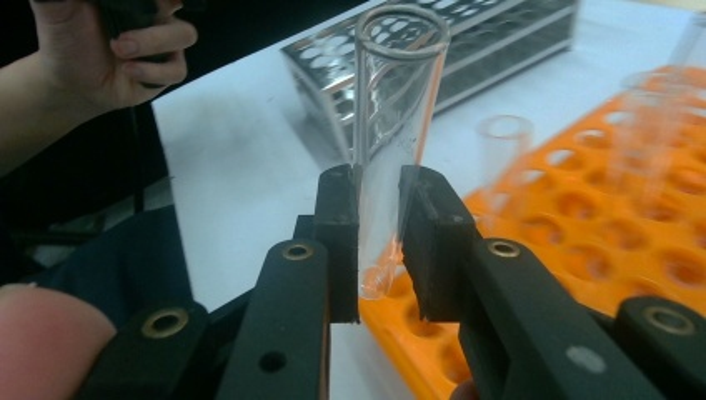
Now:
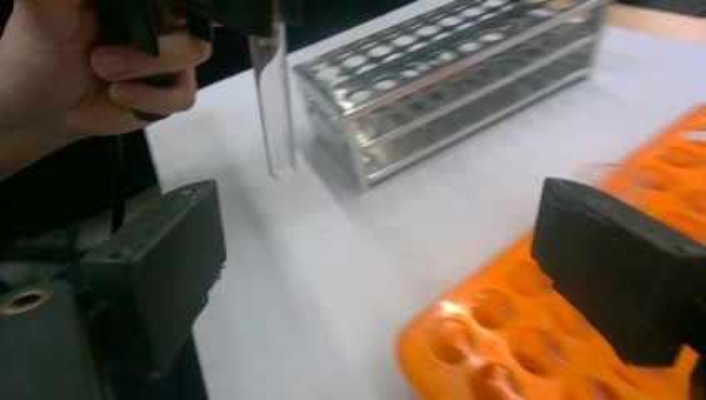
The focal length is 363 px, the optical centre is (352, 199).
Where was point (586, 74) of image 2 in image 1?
[568, 45]
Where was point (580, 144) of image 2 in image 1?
[553, 112]
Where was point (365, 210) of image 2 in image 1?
hidden
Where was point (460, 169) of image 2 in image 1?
[437, 139]
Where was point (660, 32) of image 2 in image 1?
out of view
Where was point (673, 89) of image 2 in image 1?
[651, 57]
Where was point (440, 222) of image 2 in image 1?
hidden
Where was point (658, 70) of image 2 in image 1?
[640, 39]
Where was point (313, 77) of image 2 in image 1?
[298, 57]
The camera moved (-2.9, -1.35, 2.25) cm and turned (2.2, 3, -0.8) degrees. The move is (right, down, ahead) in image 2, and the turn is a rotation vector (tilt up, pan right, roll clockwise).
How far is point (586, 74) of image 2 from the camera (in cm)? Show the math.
Same point in image 1: (568, 45)
Lens distortion: small
With the camera's turn undone = (568, 45) rotated by (-2.2, -3, 0.8) degrees = (542, 68)
Parallax in x = 542 - 586 = -44 px
Pixels from centre = 542 - 352 = 190 px
Depth = (focal length * move right - pixels from centre * move ahead) / parallax = (363 * (-2.9) - 190 * 2.25) / (-44) = (-1052.7 - 427.5) / (-44) = -1480.2 / (-44) = 33.6 cm
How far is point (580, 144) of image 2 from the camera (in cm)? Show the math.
Same point in image 1: (553, 112)
Lens distortion: small
With the camera's turn undone = (553, 112) rotated by (-2.2, -3, 0.8) degrees = (528, 131)
Parallax in x = 528 - 580 = -52 px
Pixels from centre = 528 - 352 = 176 px
Depth = (focal length * move right - pixels from centre * move ahead) / parallax = (363 * (-2.9) - 176 * 2.25) / (-52) = (-1052.7 - 396) / (-52) = -1448.7 / (-52) = 27.9 cm
